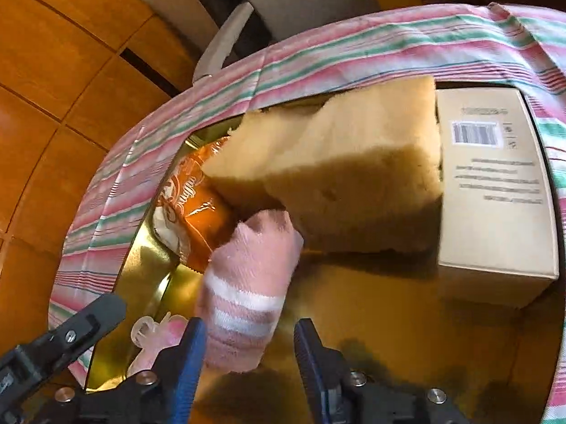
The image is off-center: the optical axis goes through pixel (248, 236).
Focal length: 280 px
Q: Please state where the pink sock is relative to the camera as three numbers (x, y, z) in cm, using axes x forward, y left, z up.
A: (13.8, -0.1, -2.0)
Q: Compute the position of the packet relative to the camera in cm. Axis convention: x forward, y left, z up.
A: (18.5, 3.5, 2.7)
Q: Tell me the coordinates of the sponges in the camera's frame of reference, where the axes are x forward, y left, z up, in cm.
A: (10.2, -4.0, 3.0)
